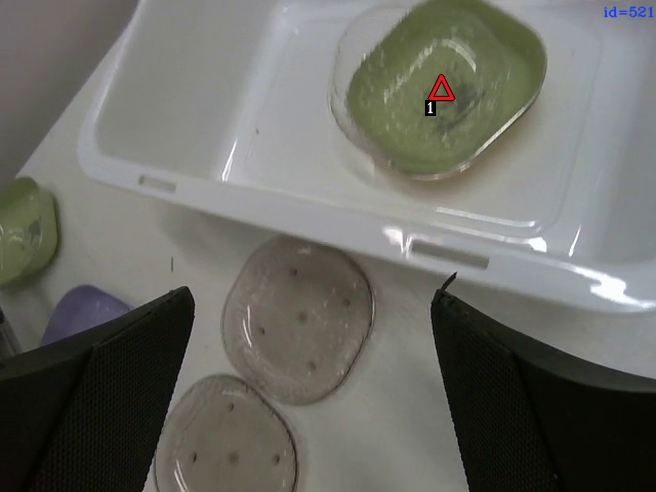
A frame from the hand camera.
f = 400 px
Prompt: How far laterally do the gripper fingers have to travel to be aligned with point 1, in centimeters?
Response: Right: 10.7 cm.

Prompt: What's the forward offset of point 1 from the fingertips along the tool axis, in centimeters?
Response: 26.5 cm.

